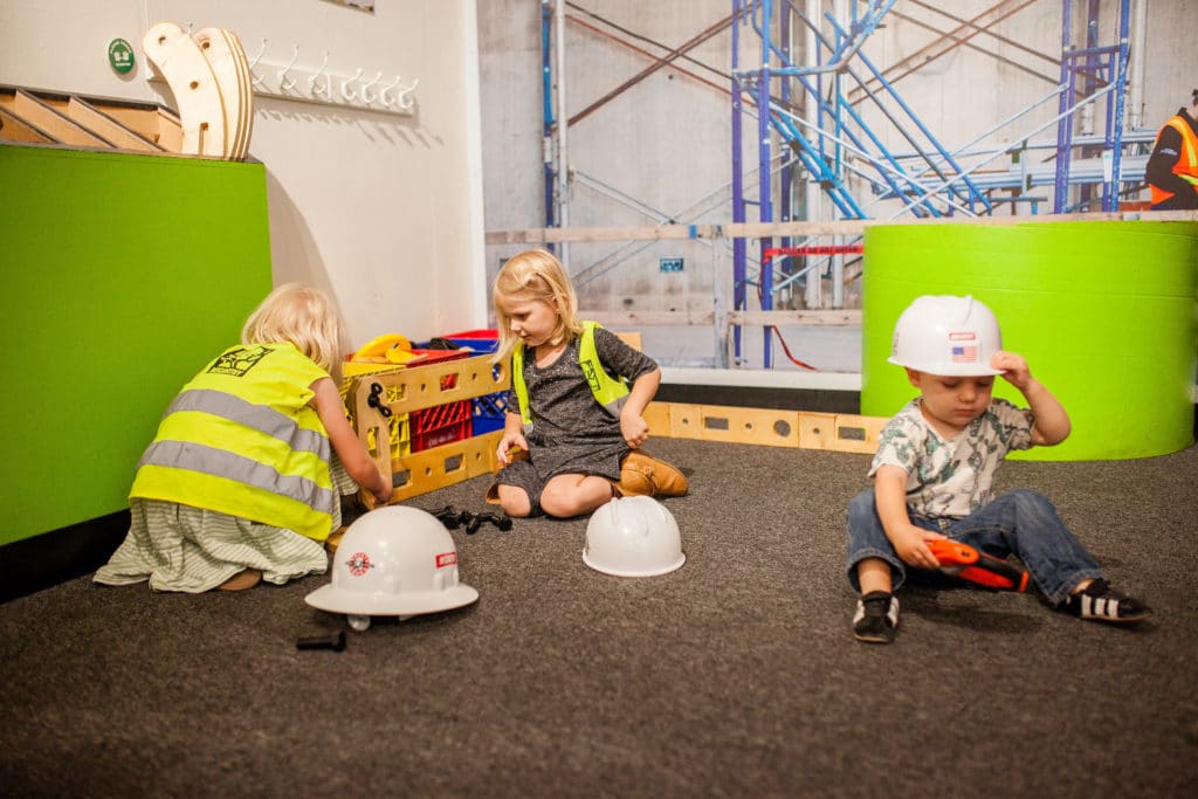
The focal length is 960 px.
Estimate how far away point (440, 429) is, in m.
3.367
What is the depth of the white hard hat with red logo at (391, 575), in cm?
198.5
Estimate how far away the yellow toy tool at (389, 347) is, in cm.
334.6
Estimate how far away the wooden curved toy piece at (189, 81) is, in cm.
268.2
